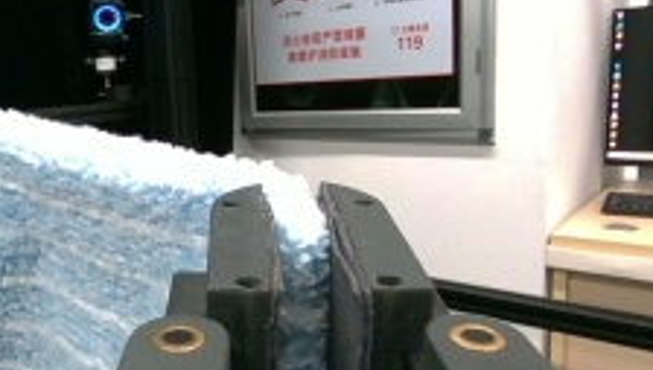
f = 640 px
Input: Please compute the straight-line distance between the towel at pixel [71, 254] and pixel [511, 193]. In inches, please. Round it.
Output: approx 47 inches
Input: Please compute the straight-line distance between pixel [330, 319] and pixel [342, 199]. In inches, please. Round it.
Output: approx 1 inch
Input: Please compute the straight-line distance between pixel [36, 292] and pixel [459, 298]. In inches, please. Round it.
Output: approx 37 inches
